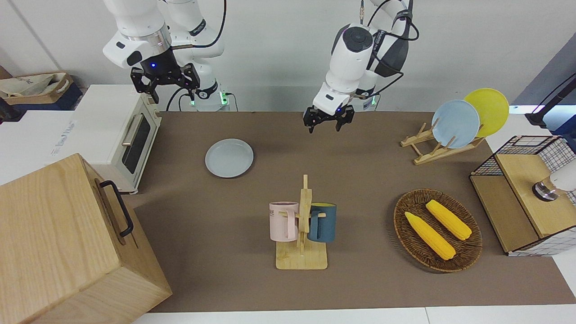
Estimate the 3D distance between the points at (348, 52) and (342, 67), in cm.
3.9
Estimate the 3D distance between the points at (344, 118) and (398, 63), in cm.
24.2
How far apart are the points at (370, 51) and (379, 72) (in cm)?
10.7
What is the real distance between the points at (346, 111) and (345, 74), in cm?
19.8
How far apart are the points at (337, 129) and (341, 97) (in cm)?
20.6
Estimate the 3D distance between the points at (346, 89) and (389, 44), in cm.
14.4
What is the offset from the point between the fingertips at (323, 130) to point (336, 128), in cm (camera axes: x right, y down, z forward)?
4.3, -0.7, 0.0
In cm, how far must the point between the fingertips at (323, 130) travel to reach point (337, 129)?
4.4
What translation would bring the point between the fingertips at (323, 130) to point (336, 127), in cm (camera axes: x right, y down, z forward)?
4.3, -1.0, -0.1
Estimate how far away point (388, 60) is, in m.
0.671
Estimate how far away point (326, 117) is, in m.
0.817
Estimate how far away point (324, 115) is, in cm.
82.1
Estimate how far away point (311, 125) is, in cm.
85.0
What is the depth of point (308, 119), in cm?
82.1
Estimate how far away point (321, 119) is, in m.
0.828
